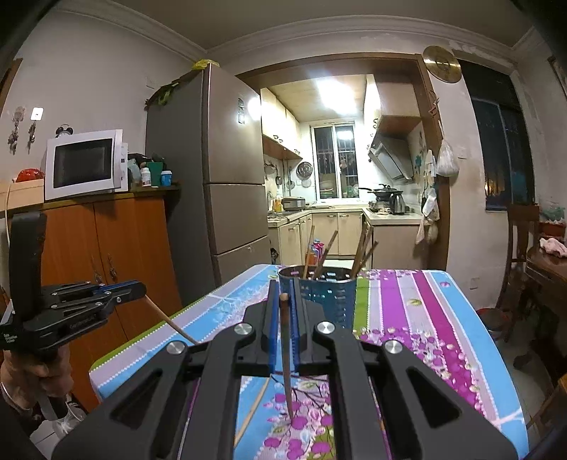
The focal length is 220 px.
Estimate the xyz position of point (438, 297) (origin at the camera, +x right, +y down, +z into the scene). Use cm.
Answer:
(42.8, 17.7, 47.8)

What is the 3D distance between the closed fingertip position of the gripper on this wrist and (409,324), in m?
0.42

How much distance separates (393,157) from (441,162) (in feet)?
3.25

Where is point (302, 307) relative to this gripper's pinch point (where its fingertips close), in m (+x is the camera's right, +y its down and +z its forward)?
(0.007, -0.002, -0.032)

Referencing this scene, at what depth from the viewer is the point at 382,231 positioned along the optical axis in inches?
64.99

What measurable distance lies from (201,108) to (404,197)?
2413 mm

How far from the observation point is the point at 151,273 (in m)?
0.90

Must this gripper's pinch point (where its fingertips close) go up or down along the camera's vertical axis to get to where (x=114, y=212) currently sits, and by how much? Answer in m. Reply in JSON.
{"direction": "up", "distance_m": 0.128}

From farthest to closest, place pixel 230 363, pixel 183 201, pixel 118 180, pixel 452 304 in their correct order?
pixel 183 201
pixel 118 180
pixel 452 304
pixel 230 363

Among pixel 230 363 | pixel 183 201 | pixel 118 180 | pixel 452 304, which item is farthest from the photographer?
pixel 183 201

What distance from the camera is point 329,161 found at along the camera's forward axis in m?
3.57

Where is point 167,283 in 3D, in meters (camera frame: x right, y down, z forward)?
(-0.616, 0.260, 1.005)

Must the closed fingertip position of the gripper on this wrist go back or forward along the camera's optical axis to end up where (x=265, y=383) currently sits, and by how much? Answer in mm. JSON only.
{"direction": "forward", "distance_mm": 164}

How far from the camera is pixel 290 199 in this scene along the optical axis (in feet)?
10.46

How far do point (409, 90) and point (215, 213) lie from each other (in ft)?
6.02

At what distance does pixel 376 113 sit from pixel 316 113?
1.64 meters

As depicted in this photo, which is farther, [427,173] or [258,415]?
[427,173]

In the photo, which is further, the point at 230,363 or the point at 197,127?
the point at 197,127

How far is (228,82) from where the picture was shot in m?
1.00

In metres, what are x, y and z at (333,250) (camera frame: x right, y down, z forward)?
(0.756, 0.248, 3.295)

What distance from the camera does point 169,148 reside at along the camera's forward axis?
105.7 cm

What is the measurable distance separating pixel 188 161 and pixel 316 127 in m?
3.08

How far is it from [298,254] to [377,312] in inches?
82.15

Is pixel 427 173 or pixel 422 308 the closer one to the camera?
pixel 422 308

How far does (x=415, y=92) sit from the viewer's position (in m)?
1.30

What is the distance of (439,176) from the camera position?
4.005 feet

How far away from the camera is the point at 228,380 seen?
0.05m
